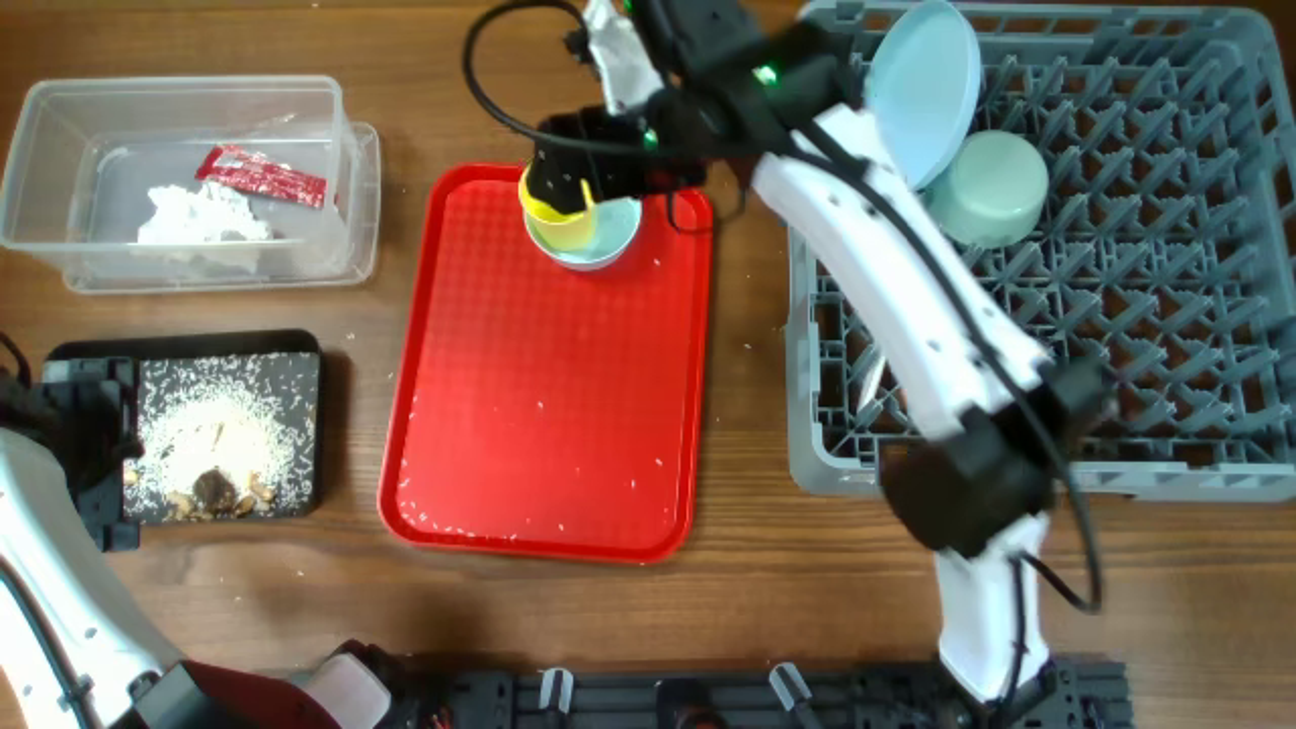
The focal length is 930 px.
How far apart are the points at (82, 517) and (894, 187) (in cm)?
58.0
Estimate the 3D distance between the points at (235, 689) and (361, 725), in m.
0.215
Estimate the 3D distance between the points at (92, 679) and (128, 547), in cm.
30.0
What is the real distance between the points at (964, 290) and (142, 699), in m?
0.425
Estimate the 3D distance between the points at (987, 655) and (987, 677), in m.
0.030
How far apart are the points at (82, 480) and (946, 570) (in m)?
0.571
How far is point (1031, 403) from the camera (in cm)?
51.7
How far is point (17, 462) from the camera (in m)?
0.465
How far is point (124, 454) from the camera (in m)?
0.651
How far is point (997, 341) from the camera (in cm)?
46.9
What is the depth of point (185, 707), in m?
0.387
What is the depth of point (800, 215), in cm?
50.4
